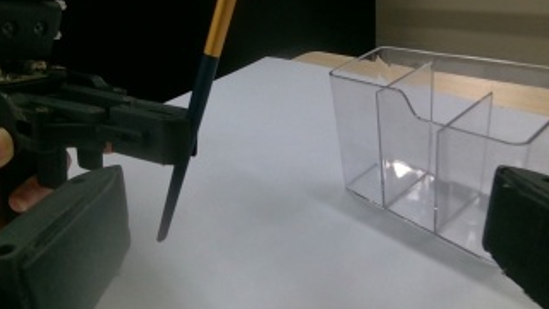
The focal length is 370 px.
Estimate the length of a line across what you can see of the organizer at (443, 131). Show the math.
Actual span ≈ 11.6 cm
Edge pixels: (434, 233), (456, 55)
Span in the image = √((456 − 434)² + (233 − 55)²) = 179 px
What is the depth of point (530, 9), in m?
1.23
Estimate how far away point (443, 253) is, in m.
0.23
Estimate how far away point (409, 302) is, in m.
0.21
